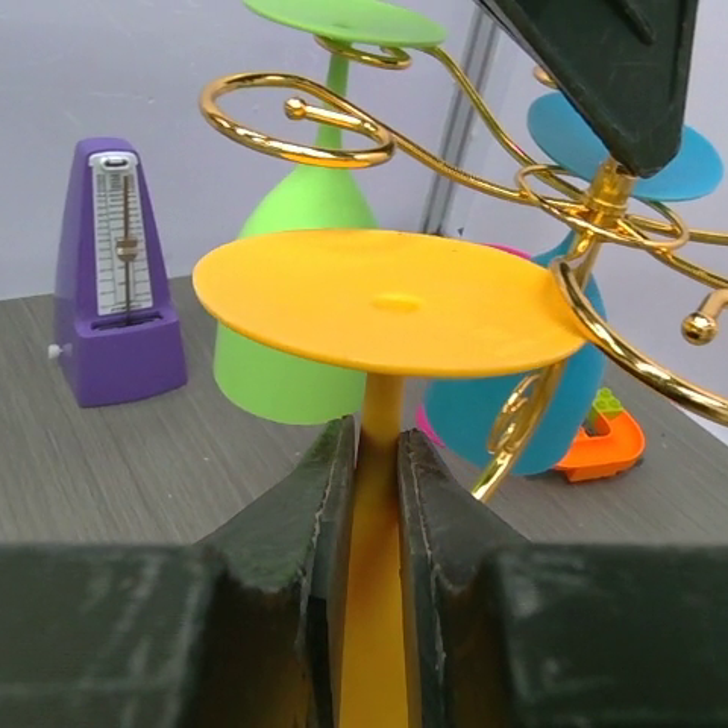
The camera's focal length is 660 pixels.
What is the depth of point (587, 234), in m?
0.205
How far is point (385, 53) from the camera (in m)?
0.227
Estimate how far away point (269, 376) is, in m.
0.285
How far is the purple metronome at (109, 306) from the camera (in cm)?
51.6
